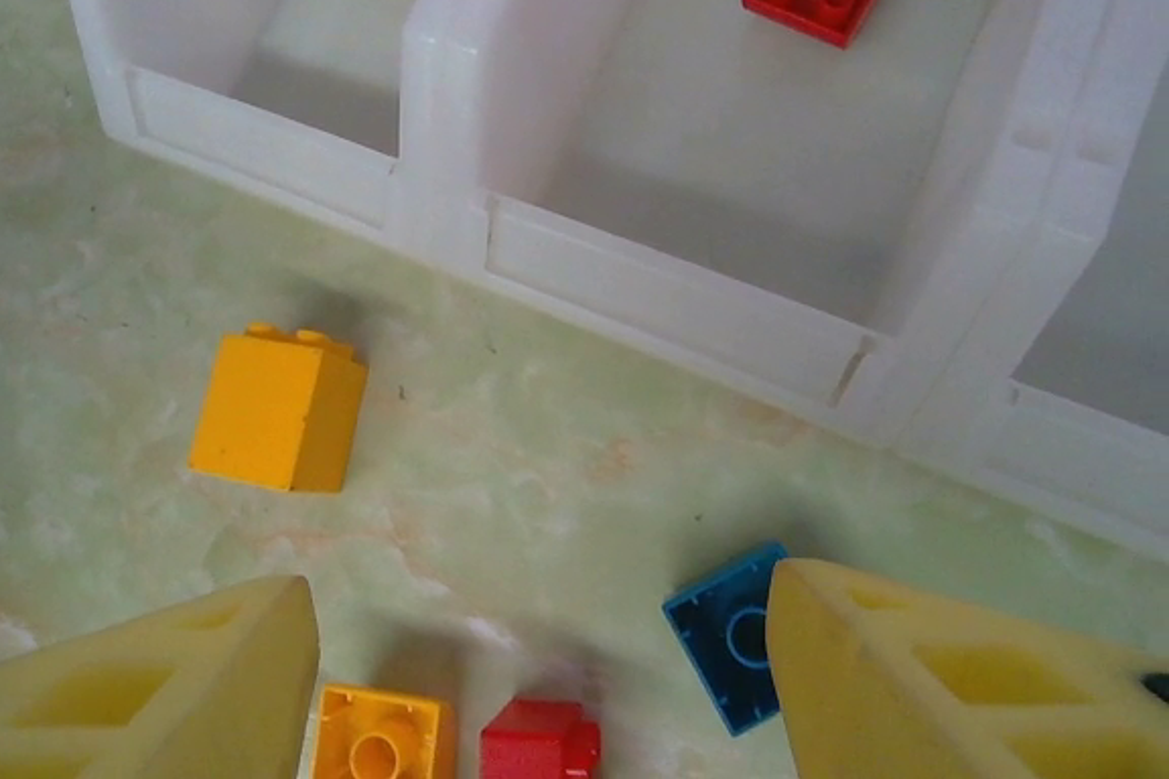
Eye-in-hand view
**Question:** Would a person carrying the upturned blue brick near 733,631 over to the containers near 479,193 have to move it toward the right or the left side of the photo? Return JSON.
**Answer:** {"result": "left"}

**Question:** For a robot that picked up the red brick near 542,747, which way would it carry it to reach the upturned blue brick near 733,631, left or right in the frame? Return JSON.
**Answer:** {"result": "right"}

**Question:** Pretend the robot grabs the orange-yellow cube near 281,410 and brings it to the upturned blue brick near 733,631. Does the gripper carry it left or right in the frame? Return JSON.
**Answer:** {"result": "right"}

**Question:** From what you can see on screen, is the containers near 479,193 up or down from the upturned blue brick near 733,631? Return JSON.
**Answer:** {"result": "up"}

